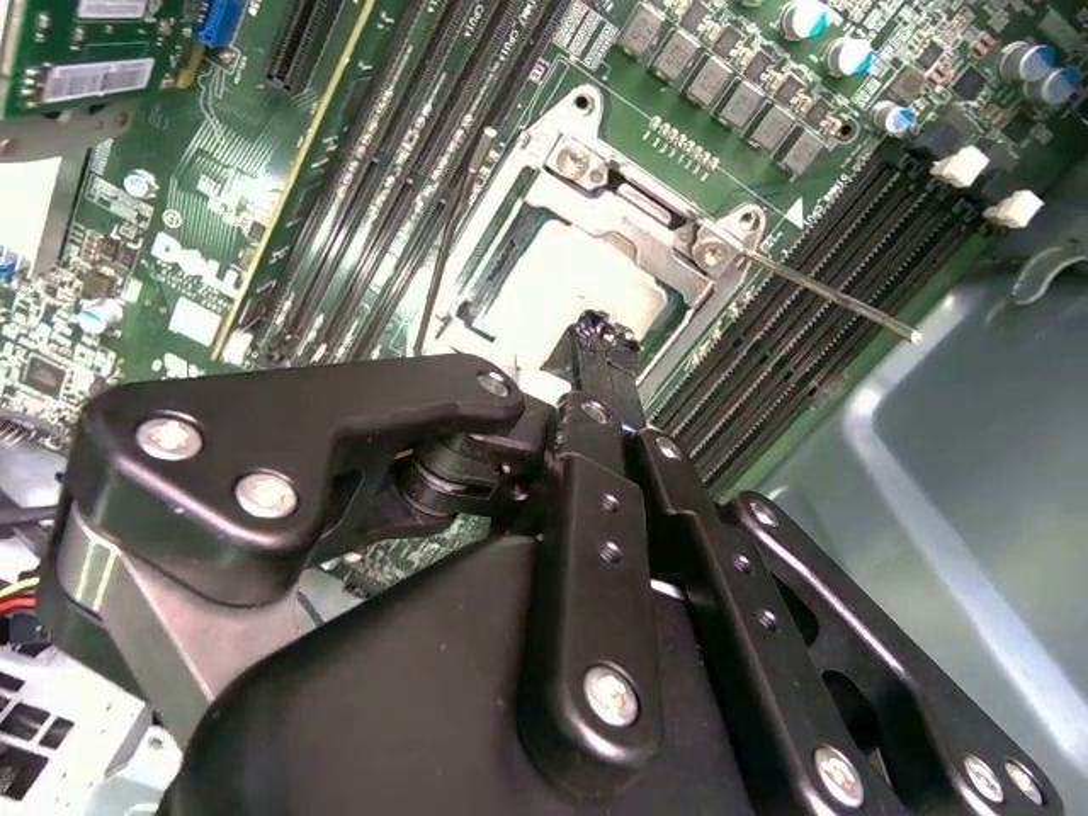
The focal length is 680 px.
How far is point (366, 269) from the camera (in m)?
0.194
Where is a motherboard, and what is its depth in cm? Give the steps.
Location: (337, 179)
Endpoints: (62, 247), (985, 247)
Span in the image = 985 - 62 = 923 px
Actual span ≈ 26.6 cm
Distance from the camera = focal length · actual span / span in the image = 680 · 26.6 / 923 = 19.6 cm
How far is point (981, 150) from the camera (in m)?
0.172
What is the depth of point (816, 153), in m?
0.172
